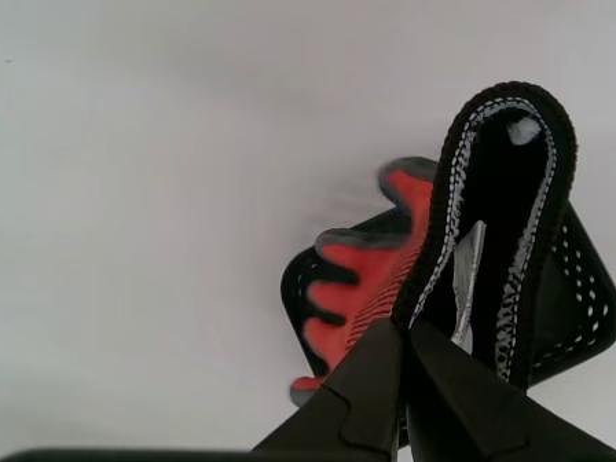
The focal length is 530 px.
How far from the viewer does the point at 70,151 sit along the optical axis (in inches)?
17.06

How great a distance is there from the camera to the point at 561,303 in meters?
0.323

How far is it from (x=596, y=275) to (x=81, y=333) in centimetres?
36.1

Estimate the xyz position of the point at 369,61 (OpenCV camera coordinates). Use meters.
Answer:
(0.047, -0.130, 0.410)

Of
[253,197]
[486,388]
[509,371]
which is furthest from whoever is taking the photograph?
[253,197]

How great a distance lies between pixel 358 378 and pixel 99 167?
396mm

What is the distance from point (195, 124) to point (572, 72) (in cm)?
28.8

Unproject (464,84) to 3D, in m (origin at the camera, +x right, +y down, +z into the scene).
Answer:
(0.118, -0.110, 0.396)

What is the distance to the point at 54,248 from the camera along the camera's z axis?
1.381 feet

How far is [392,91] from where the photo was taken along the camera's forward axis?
1.323ft

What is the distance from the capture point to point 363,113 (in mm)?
404

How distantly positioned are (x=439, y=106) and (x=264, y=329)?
20.9 centimetres

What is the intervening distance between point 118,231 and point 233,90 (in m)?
0.139

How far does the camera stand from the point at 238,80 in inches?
16.66

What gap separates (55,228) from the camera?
1.390ft

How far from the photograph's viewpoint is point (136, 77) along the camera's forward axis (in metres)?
0.436

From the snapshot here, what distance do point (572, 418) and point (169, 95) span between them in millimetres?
380

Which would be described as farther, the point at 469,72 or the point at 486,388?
the point at 469,72

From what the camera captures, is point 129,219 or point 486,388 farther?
point 129,219

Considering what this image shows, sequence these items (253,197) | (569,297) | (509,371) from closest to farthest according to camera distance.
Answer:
(509,371), (569,297), (253,197)

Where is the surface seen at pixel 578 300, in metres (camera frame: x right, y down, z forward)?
(0.170, 0.044, 0.322)

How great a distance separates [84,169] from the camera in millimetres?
429

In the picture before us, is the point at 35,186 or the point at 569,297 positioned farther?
the point at 35,186
